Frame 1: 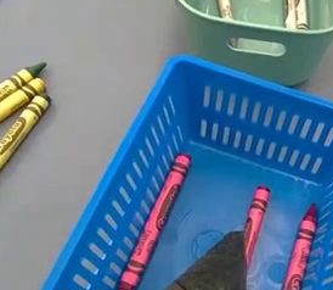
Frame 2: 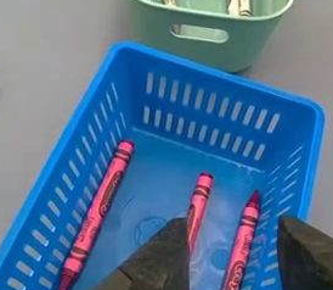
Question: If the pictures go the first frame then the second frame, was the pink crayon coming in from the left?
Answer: no

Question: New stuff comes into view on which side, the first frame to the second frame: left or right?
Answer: right

